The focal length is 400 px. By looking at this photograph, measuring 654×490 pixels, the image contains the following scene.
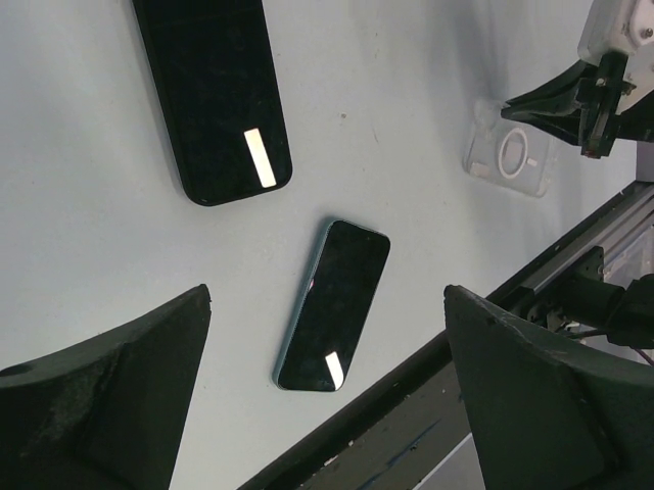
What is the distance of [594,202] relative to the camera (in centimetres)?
57.2

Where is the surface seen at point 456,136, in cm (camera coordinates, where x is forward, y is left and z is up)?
(38.6, -12.2, 10.9)

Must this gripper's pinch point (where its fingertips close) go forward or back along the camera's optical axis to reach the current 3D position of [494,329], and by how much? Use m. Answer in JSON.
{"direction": "back", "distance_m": 0.045}

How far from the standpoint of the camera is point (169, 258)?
0.258 m

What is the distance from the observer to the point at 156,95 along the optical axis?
23.7cm

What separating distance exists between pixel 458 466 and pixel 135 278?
1.475 ft

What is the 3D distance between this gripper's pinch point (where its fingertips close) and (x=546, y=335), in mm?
76

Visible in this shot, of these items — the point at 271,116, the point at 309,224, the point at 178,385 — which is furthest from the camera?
the point at 309,224

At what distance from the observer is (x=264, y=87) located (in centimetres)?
26.2

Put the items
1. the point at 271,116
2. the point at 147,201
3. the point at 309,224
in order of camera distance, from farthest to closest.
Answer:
the point at 309,224 > the point at 271,116 > the point at 147,201

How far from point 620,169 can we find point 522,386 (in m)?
0.665

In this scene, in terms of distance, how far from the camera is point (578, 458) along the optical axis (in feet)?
0.230

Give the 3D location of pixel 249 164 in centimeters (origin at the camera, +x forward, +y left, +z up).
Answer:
(26.6, 5.4, 5.6)

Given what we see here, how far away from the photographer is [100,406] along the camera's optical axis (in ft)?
0.259

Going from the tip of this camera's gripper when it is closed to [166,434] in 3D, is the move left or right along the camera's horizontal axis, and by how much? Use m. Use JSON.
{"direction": "left", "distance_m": 0.044}

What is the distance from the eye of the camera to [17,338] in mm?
221

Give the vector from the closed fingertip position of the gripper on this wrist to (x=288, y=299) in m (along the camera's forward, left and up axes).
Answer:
(0.166, 0.031, -0.023)

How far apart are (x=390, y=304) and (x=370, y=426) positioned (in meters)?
0.125

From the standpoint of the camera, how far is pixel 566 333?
0.565m

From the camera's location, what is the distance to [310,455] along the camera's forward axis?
1.194 feet

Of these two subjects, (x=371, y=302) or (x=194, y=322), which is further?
(x=371, y=302)

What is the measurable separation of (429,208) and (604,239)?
0.397m

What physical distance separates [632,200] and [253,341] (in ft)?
2.202

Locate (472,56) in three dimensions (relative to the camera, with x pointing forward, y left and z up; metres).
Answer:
(0.379, -0.136, 0.183)

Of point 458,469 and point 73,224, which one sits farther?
point 458,469

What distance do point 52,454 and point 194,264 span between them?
20.8 cm

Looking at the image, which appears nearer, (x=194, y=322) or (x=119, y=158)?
(x=194, y=322)
